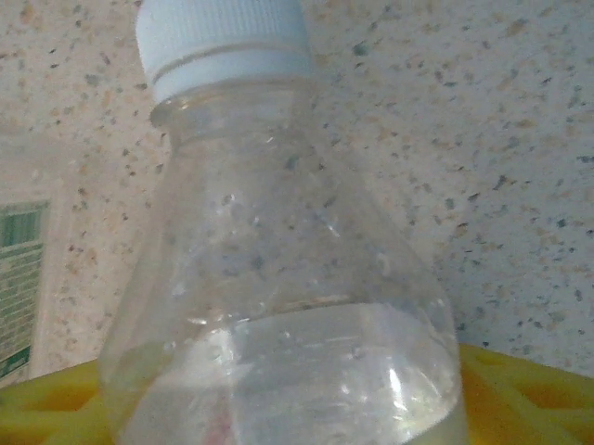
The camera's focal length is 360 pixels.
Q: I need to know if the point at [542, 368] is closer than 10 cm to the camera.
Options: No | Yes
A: Yes
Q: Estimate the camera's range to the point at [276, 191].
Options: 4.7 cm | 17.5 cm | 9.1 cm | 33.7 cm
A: 9.1 cm
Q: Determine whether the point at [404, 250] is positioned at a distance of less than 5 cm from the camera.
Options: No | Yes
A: No
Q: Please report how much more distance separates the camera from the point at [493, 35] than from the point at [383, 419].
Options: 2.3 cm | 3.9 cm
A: 3.9 cm
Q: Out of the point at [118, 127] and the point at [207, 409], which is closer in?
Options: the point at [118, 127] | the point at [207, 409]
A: the point at [207, 409]
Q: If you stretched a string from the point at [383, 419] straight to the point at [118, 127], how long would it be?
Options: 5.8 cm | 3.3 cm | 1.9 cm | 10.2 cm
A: 10.2 cm
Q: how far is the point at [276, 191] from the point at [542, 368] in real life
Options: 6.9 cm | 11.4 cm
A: 6.9 cm
